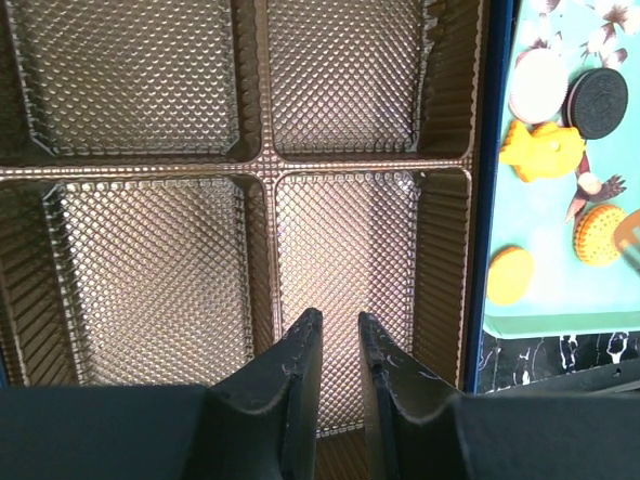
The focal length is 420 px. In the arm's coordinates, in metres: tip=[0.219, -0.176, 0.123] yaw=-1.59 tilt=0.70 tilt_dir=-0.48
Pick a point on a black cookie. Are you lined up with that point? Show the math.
Black cookie: at (598, 98)
Spot straight below the gripper: (286, 260)
Offset right in the image ≈ 0.210 m
Offset up in the image ≈ 0.096 m
Image right, in the arm's axes = (cos(yaw), sin(yaw)) = (cos(-1.59), sin(-1.59)) = (-0.019, -1.000)
Image up, in the arm's axes = (-sin(yaw), cos(yaw)) = (1.000, -0.019)
Move = offset right × image right + offset up × image up = 0.210 × (-0.019, -1.000) + 0.096 × (1.000, -0.019) = (0.092, -0.212) m
Target = tip + move = (0.219, -0.176) + (0.092, -0.212) = (0.311, -0.388) m
Distance to move = √(0.092² + (-0.212)²) = 0.231 m
Lined up (within 0.02 m)? 0.231 ≥ 0.02, so no
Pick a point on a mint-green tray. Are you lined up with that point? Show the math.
Mint-green tray: at (574, 297)
Spot straight below the gripper: (286, 260)
Offset right in the image ≈ 0.238 m
Offset up in the image ≈ -0.052 m
Image right, in the arm's axes = (cos(yaw), sin(yaw)) = (cos(-1.59), sin(-1.59)) = (-0.019, -1.000)
Image up, in the arm's axes = (-sin(yaw), cos(yaw)) = (1.000, -0.019)
Move = offset right × image right + offset up × image up = 0.238 × (-0.019, -1.000) + (-0.052) × (1.000, -0.019) = (-0.057, -0.237) m
Target = tip + move = (0.219, -0.176) + (-0.057, -0.237) = (0.162, -0.413) m
Distance to move = √((-0.057)² + (-0.237)²) = 0.244 m
Lined up (within 0.02 m)? 0.244 ≥ 0.02, so no
